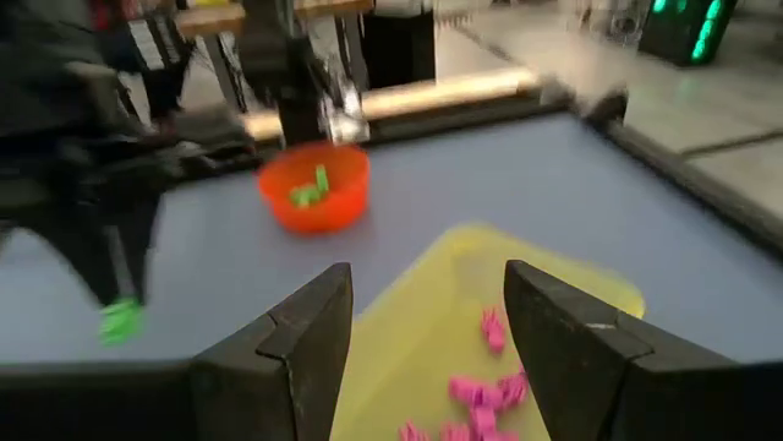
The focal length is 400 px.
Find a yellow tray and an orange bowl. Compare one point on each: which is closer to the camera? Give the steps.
Yellow tray: pixel (417, 341), depth ≈ 28.5 cm
Orange bowl: pixel (286, 173), depth ≈ 44.6 cm
Comparison: 28.5 < 44.6
Answer: yellow tray
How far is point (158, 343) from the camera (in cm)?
31.2
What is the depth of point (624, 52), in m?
3.14
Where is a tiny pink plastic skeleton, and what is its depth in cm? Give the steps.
Pixel: (493, 328)
Edge pixels: (485, 310), (502, 350)
Size in pixels = sqrt((502 - 485)^2 + (350 - 310)^2) = 43 px
Actual size ≈ 3.1 cm
Depth = focal length * actual size / size in pixels = 400 * 3.1 / 43 = 28.8 cm
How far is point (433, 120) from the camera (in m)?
0.54
